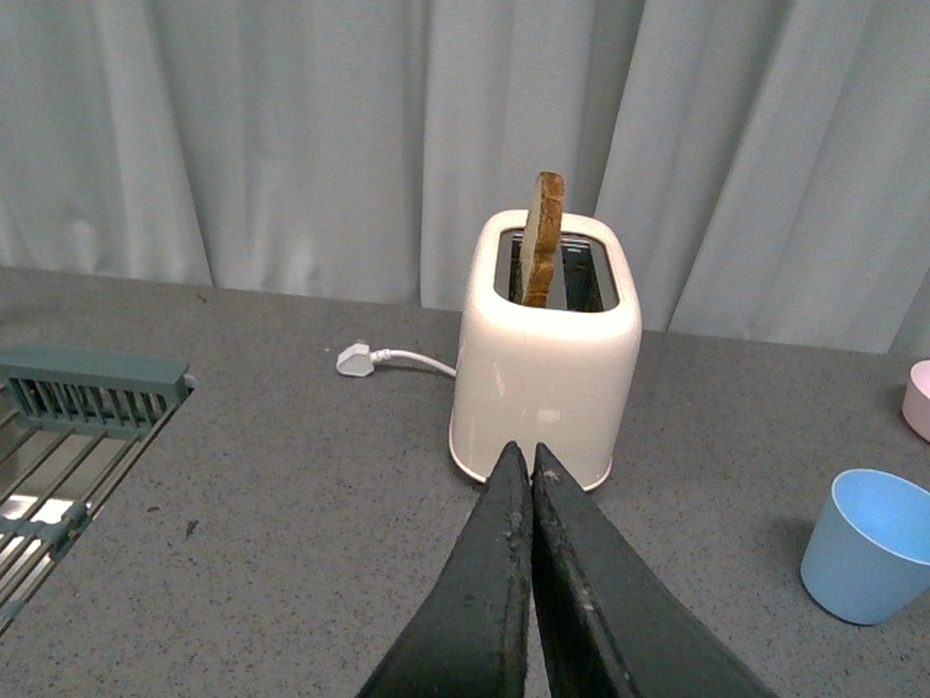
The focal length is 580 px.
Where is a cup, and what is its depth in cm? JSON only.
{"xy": [866, 559], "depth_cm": 35.9}
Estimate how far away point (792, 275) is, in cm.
66.2
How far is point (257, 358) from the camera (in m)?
0.617
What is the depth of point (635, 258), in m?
0.664
